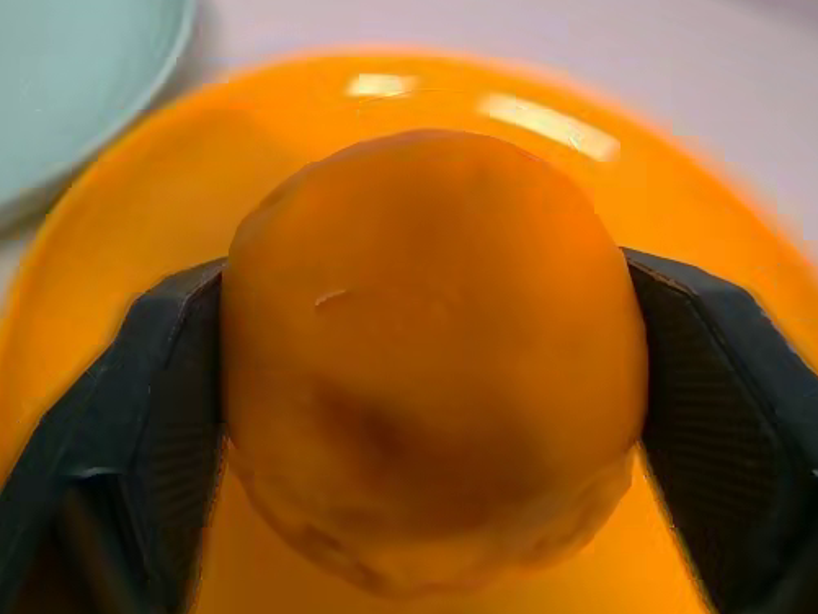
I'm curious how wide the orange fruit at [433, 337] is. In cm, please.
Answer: 5.4 cm
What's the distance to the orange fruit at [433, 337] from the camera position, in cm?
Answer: 7.4 cm
